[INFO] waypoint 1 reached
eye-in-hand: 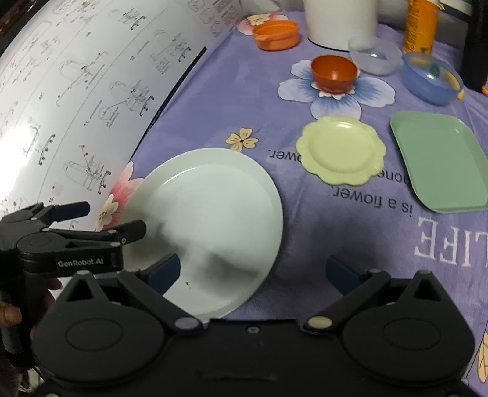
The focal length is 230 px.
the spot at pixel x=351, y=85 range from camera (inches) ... 10
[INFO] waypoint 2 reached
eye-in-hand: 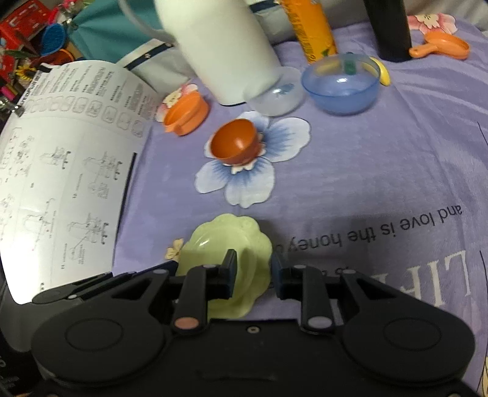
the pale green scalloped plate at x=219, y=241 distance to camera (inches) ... 7
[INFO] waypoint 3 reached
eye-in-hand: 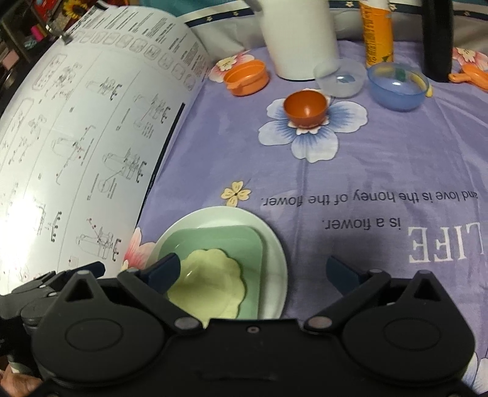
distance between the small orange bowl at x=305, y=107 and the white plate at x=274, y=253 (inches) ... 9
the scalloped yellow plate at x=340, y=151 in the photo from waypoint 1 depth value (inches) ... 9
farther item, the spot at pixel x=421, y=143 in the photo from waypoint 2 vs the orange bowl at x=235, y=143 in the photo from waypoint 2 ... orange bowl at x=235, y=143 in the photo from waypoint 2
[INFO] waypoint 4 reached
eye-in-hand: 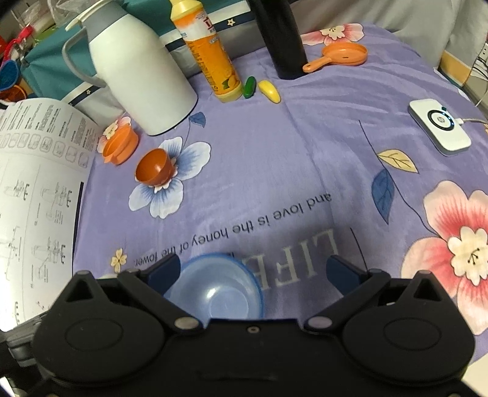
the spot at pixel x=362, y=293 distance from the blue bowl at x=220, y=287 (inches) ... 8
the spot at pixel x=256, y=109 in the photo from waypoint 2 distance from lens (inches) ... 12
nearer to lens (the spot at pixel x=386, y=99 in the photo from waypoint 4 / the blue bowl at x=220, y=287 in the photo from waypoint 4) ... blue bowl at x=220, y=287 in the photo from waypoint 4
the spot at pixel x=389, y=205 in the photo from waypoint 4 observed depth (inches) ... 8
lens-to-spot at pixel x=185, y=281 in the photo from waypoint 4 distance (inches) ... 9
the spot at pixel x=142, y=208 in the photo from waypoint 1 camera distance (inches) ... 10
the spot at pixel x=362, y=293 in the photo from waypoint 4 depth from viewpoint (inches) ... 3
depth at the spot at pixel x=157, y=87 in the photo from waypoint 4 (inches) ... 14
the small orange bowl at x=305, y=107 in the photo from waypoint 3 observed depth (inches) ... 13
